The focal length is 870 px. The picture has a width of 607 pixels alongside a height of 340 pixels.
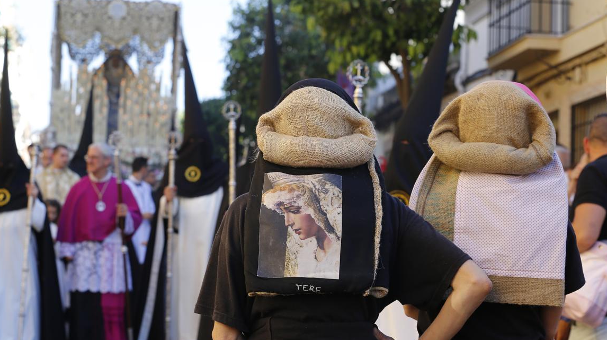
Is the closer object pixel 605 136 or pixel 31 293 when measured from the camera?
pixel 605 136

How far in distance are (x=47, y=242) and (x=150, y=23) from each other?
20.9 m

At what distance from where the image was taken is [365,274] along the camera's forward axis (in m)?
2.79

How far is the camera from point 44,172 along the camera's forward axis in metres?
12.2

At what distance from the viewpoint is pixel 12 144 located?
9.31 metres

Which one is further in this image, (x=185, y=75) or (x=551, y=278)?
(x=185, y=75)

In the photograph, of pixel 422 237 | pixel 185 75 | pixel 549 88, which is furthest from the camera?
pixel 549 88

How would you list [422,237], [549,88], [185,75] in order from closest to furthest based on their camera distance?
[422,237] → [185,75] → [549,88]

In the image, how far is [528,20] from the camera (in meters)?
15.8

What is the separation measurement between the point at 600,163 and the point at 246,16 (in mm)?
24623

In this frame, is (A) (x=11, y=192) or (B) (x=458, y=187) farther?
(A) (x=11, y=192)

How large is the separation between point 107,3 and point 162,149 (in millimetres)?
5335

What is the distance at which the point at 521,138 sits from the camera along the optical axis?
10.4 ft

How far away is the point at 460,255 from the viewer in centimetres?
293

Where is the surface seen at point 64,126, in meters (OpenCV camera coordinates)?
(-8.09, -1.47, 29.41)

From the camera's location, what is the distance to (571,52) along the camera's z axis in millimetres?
14428

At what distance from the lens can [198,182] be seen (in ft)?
32.1

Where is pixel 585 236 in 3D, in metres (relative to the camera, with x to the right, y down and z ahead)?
(1.48, 0.35, 4.56)

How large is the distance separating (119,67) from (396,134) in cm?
2752

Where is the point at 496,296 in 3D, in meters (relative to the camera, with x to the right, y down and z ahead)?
(0.68, 0.45, 3.07)

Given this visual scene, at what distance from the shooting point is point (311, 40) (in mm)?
26287

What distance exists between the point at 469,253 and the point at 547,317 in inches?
16.3

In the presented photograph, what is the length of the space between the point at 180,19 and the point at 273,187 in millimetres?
27396
